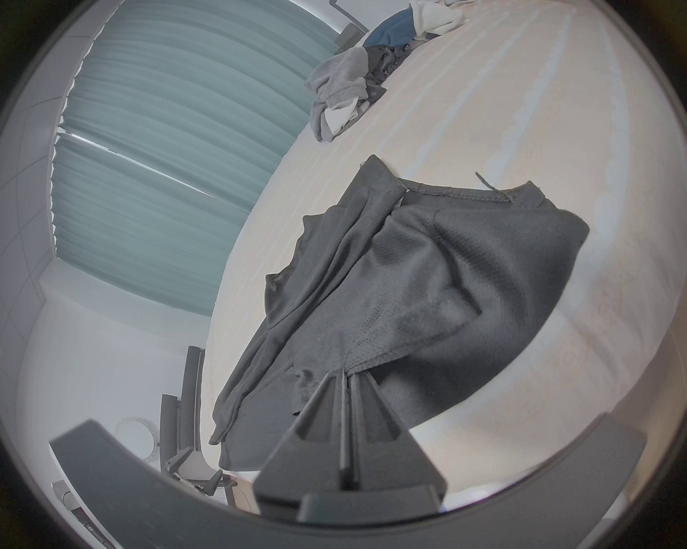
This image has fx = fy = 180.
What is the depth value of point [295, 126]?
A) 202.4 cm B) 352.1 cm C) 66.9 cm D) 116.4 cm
D)
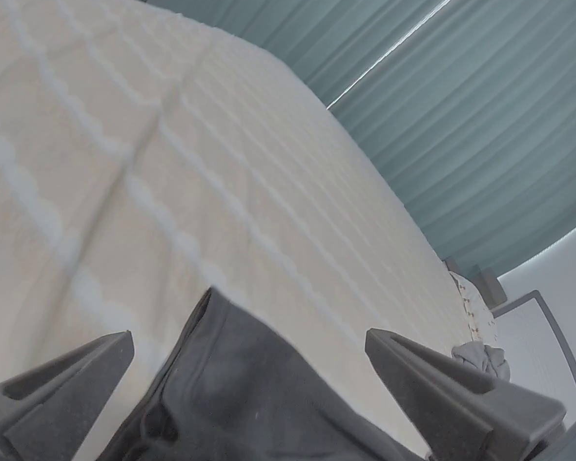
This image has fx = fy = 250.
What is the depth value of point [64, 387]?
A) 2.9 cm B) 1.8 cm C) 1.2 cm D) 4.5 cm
D)
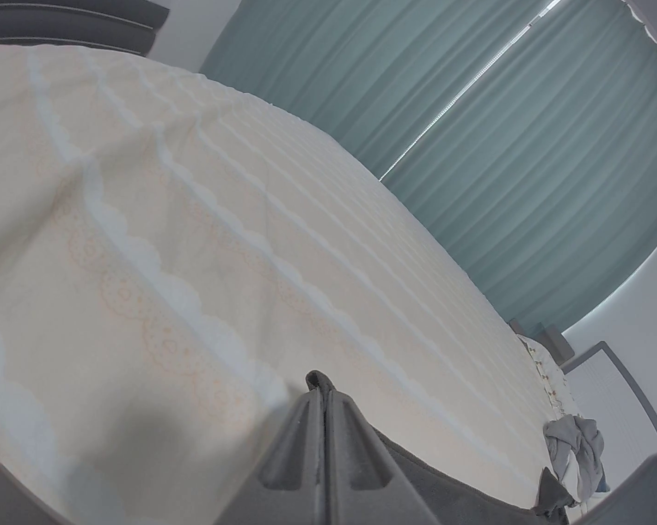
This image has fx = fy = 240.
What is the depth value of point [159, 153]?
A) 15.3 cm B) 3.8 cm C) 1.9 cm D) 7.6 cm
A)
